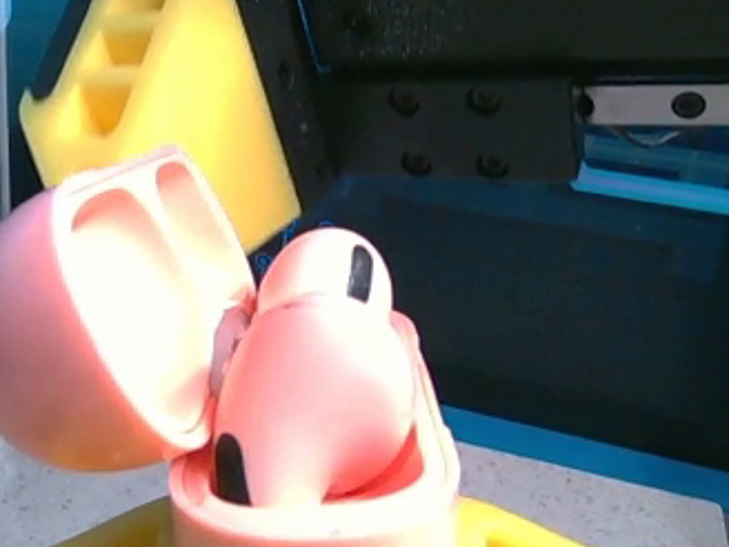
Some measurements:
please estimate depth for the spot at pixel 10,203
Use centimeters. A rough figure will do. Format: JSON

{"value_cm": 81}

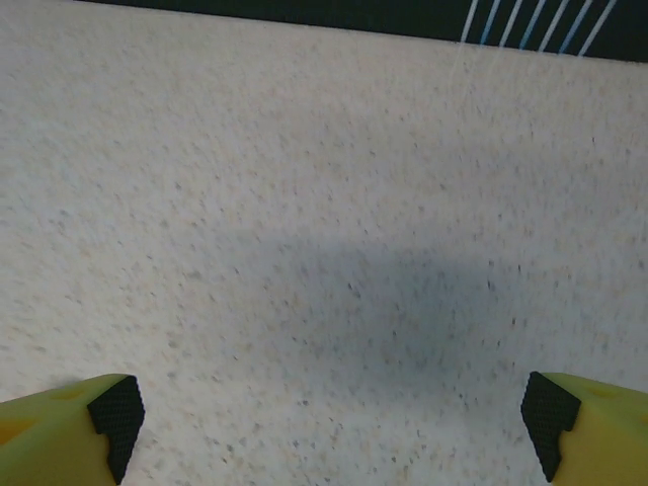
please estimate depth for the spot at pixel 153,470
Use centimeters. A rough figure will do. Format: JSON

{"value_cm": 19}

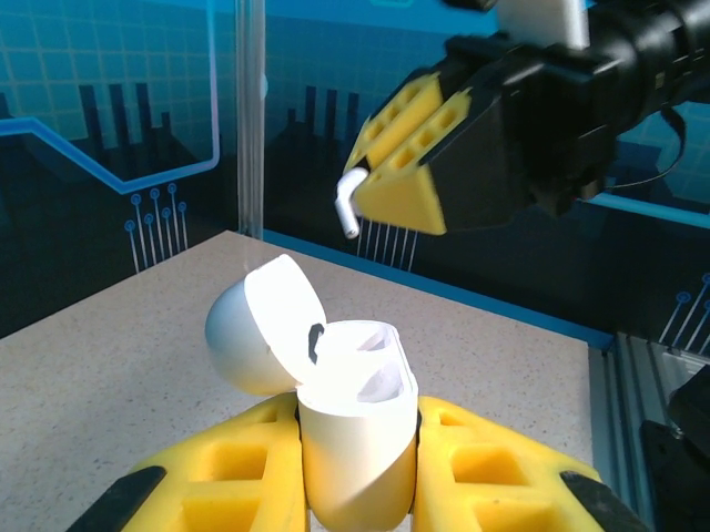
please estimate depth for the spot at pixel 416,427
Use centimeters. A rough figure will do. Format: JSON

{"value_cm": 8}

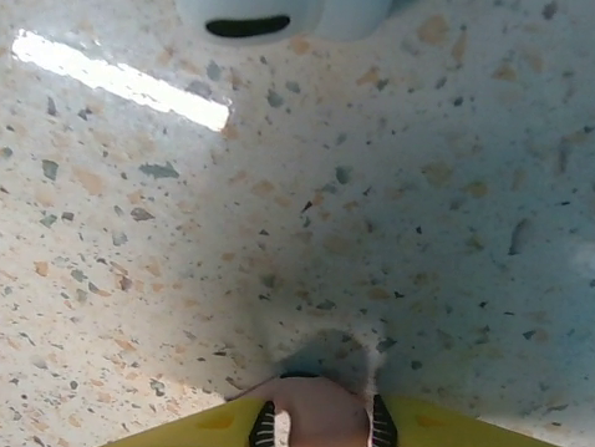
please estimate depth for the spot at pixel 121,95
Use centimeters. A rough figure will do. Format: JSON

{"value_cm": 7}

